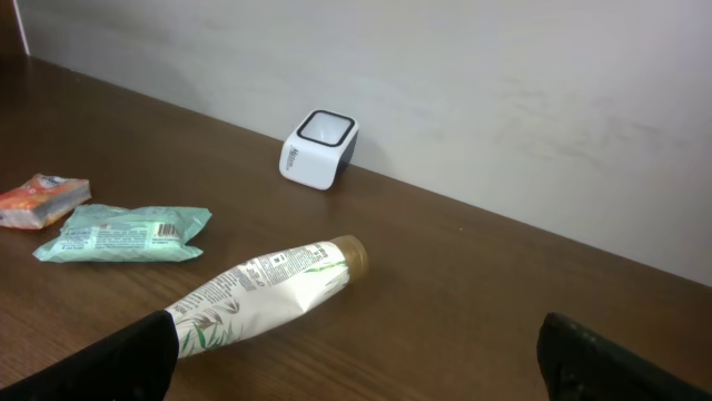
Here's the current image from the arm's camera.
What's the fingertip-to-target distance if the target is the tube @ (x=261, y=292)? ~214 mm
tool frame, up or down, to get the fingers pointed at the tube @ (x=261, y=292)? down
